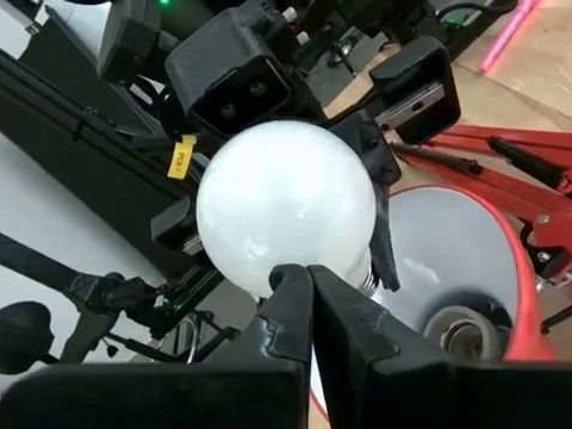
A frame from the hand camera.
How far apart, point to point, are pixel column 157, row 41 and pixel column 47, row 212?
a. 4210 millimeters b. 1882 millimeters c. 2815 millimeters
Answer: c.
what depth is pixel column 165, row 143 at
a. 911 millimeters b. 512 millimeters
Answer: b.
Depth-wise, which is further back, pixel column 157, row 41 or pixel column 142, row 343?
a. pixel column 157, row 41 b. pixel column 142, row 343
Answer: b.
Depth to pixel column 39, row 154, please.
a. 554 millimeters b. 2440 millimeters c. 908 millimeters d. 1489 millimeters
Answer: b.
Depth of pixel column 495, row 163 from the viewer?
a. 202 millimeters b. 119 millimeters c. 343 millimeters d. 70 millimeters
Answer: c.
